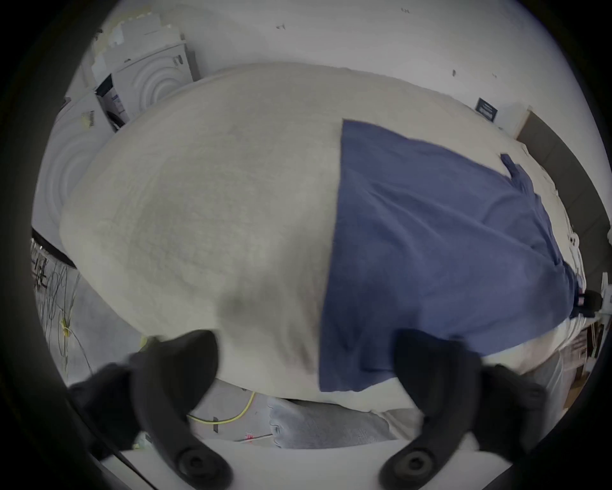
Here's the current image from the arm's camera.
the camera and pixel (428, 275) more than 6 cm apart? yes
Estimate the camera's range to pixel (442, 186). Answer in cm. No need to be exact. 19
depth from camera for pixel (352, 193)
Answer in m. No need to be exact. 0.18
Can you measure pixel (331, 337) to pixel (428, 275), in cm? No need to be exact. 11
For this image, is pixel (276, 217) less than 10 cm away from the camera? no
